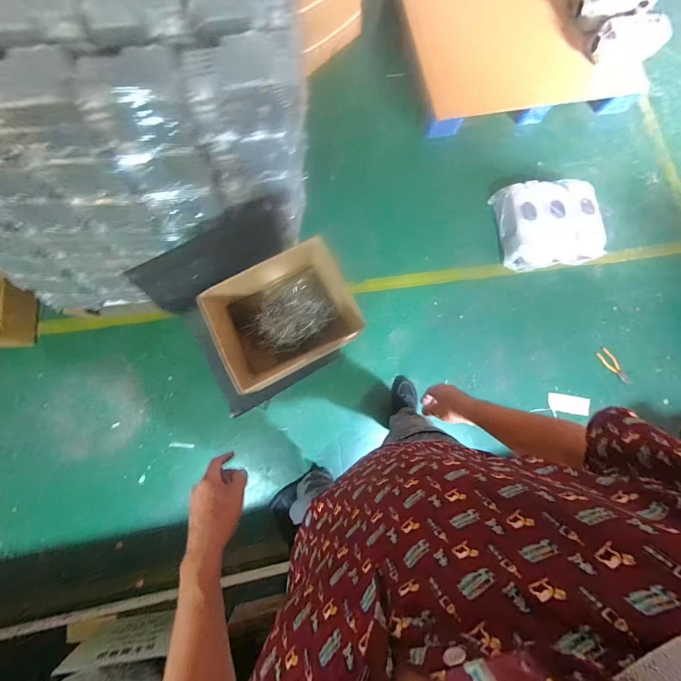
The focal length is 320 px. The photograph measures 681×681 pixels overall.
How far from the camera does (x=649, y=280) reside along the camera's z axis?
1662mm

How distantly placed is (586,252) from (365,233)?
43.84 inches

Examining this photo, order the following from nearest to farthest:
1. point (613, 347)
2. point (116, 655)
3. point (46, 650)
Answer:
point (116, 655)
point (46, 650)
point (613, 347)

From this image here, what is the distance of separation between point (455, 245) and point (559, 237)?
47.7 cm

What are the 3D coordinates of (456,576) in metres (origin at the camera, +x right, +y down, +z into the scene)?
(0.069, 0.140, 0.190)

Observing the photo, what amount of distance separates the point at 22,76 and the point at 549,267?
6.259 ft

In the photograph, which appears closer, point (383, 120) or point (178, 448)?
point (178, 448)

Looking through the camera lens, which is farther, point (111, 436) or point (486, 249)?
point (486, 249)

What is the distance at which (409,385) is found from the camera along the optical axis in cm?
148.5

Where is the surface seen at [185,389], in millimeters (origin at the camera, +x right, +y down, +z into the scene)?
(-718, 227, 1478)

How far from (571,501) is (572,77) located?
2.73 metres

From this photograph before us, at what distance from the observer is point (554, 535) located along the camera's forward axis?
0.19 m

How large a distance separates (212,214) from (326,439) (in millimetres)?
1005

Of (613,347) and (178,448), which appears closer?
(178,448)

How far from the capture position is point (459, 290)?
1574 mm

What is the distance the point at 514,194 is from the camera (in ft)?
5.03

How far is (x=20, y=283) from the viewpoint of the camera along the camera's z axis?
118.7cm

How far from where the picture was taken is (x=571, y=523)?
19.1 cm

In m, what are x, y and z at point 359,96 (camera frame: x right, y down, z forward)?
(0.095, -1.242, 1.628)

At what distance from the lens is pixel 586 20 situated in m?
1.71

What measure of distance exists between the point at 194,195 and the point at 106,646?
1497mm

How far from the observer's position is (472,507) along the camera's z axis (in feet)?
0.76

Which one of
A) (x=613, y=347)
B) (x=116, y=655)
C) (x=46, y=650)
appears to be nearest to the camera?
(x=116, y=655)
